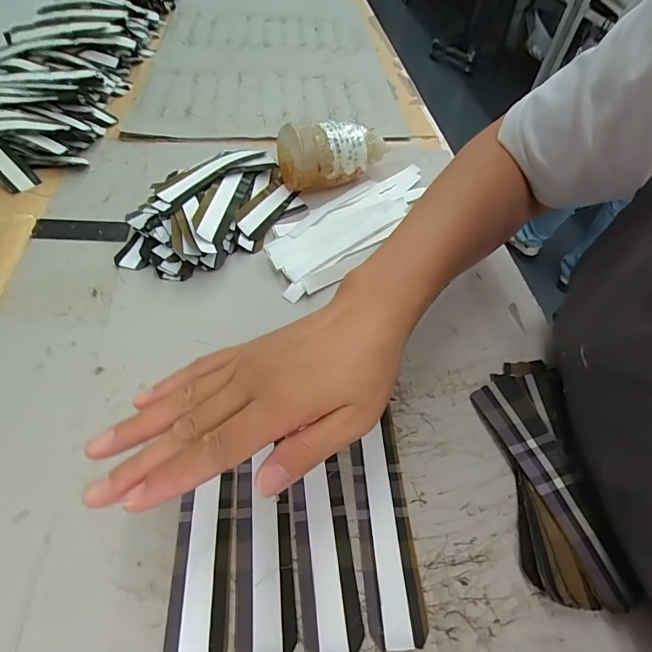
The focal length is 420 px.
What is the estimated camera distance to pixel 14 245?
0.38m

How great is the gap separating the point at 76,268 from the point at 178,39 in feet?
1.81

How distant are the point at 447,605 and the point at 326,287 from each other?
243 millimetres

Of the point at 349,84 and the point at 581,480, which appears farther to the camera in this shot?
the point at 349,84

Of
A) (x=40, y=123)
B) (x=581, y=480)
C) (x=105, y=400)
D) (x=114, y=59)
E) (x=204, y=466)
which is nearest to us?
(x=204, y=466)

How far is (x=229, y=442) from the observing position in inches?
7.43

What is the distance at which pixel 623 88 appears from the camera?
0.742ft

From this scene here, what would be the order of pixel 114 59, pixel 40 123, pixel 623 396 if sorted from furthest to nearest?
1. pixel 114 59
2. pixel 40 123
3. pixel 623 396

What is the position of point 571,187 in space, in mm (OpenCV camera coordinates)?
(167, -94, 284)

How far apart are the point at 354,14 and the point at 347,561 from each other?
34.56 inches

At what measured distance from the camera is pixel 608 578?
230mm

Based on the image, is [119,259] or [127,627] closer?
[127,627]

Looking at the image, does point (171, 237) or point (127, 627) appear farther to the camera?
point (171, 237)

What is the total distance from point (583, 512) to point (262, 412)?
0.21m

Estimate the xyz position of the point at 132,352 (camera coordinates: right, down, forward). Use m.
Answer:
(-0.149, 0.021, 0.324)

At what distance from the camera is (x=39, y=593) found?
22.5 centimetres

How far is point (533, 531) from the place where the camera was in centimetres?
24.4

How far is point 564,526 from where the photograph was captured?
24.5 cm

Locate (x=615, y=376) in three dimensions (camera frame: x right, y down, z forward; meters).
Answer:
(0.149, 0.026, 0.216)

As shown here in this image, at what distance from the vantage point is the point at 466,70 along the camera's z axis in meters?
2.11

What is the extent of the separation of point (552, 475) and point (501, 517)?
42mm

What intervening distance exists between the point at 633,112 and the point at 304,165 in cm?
27.5

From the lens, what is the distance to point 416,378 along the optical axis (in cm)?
31.9
